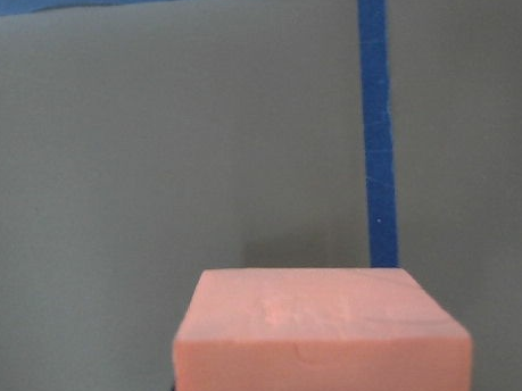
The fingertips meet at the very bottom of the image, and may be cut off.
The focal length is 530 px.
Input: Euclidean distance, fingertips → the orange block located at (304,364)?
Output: about 65 millimetres
